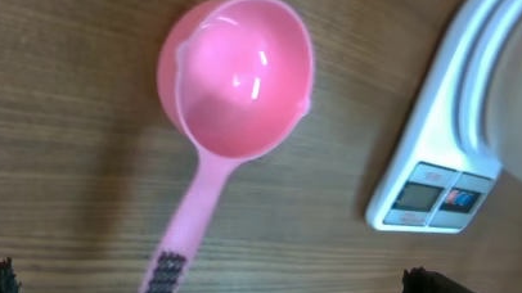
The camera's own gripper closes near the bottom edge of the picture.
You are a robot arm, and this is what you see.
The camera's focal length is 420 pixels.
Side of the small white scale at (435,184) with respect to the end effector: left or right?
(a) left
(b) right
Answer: b
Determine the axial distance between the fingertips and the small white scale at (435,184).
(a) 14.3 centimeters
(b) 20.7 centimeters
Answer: b
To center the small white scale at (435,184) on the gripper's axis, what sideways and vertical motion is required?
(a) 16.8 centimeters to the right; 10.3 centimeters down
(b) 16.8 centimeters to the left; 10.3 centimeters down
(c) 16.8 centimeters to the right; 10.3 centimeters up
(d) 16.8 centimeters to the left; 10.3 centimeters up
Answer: a
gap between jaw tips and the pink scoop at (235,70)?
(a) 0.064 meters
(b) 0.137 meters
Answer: b
